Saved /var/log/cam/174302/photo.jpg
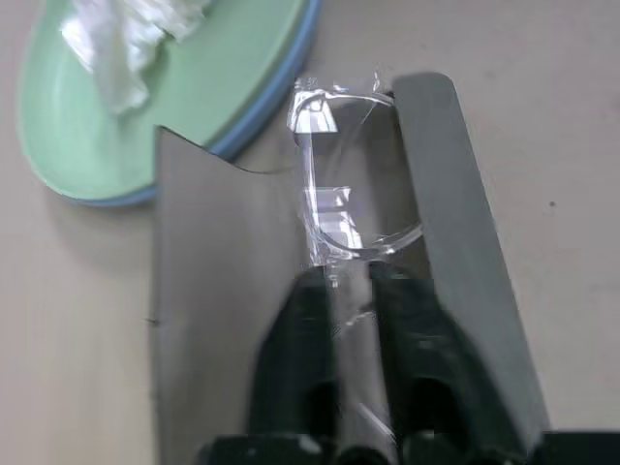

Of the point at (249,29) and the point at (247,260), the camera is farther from the point at (249,29).
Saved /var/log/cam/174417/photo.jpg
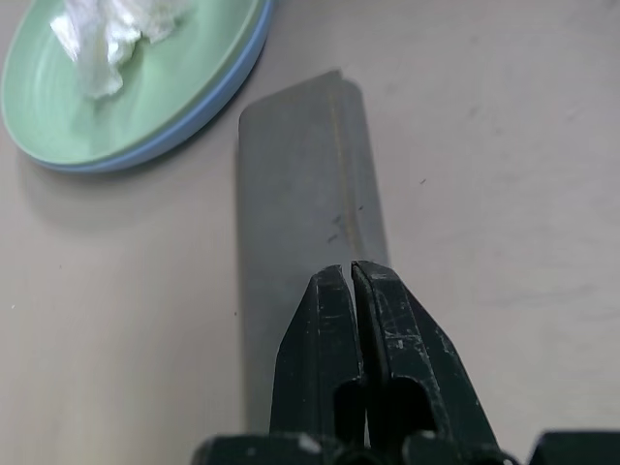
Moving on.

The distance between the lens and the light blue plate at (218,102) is 19.2 cm.
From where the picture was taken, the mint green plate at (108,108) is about 23.6 cm away.
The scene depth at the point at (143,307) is 19.3 cm.
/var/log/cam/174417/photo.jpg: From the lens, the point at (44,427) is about 19.4 cm away.
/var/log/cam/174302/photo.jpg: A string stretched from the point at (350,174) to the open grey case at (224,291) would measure 5.8 cm.
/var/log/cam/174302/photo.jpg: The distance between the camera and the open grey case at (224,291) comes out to 12.5 cm.
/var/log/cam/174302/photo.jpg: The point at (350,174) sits 13.2 cm from the camera.
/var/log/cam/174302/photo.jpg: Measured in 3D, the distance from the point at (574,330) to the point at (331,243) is 7.7 cm.
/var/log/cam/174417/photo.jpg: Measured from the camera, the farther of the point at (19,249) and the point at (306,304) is the point at (19,249).
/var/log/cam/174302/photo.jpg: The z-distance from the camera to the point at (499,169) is 13.0 cm.
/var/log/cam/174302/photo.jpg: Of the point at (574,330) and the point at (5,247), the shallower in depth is the point at (574,330).
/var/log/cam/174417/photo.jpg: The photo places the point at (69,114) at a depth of 23.8 cm.
